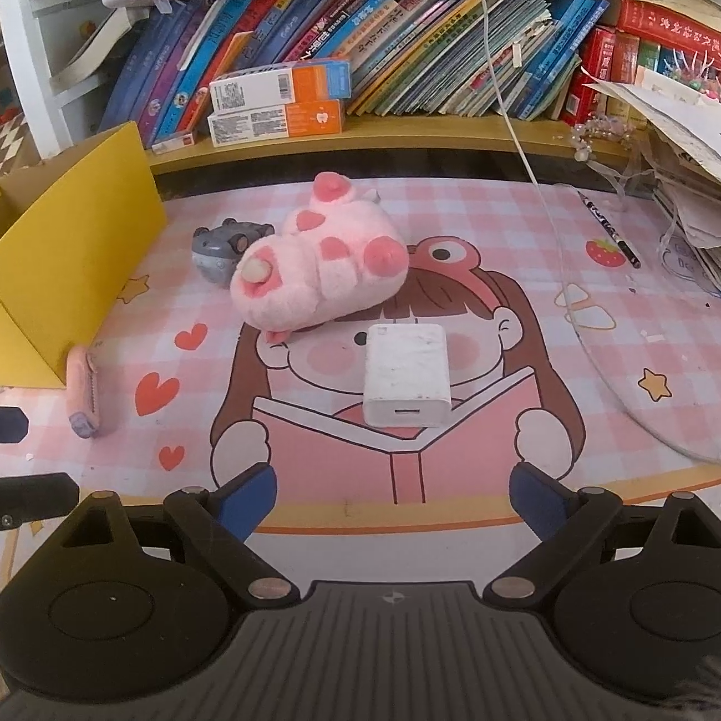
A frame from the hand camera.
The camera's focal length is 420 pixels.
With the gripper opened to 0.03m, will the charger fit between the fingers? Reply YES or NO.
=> NO
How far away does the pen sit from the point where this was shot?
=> About 0.333m
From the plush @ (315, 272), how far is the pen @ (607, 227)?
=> About 0.280m
